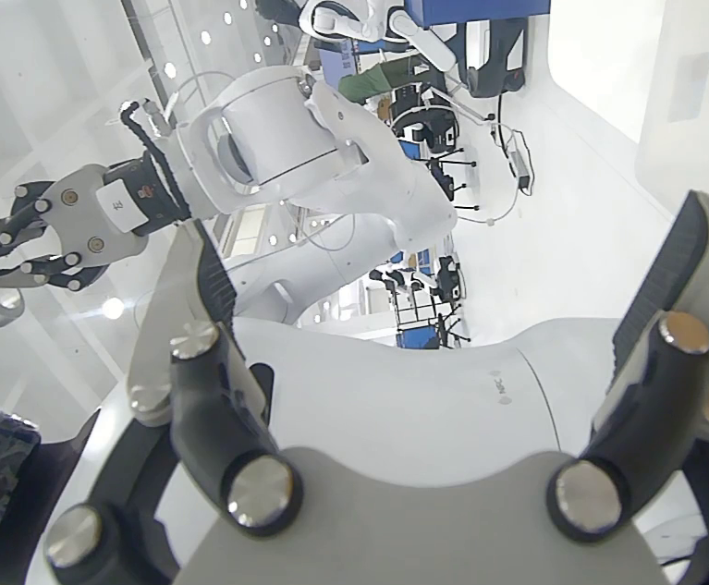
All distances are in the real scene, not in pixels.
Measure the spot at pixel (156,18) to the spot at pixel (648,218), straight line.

561.9 cm.

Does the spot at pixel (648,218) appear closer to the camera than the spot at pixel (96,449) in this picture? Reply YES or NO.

NO.

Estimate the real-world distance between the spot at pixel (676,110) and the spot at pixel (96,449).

58.0 cm.

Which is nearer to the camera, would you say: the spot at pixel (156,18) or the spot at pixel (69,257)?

The spot at pixel (69,257).

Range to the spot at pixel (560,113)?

185.0 cm.

